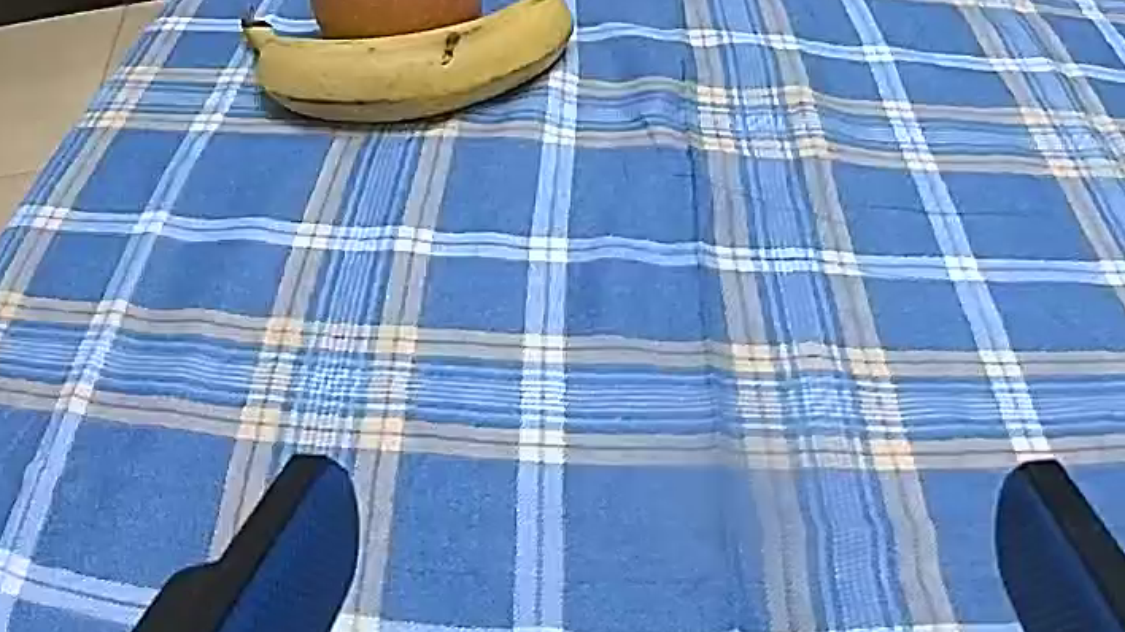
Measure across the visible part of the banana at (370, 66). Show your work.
Physical size ≈ 13.0 cm
Edges: (257, 77), (563, 50)
Size in the image = √((563 - 257)² + (77 - 50)²) = 307 px
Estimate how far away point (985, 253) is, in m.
0.360
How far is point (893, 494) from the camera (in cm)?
27.2
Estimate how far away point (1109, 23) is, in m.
0.527
